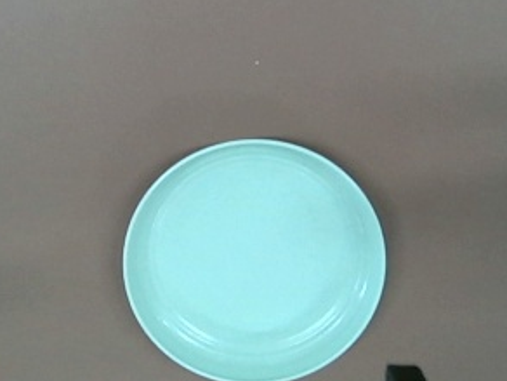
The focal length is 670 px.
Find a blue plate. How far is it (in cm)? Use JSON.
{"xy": [256, 244], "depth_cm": 52.5}
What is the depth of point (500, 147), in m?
0.509
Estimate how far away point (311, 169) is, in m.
0.505
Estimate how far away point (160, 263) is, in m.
0.525
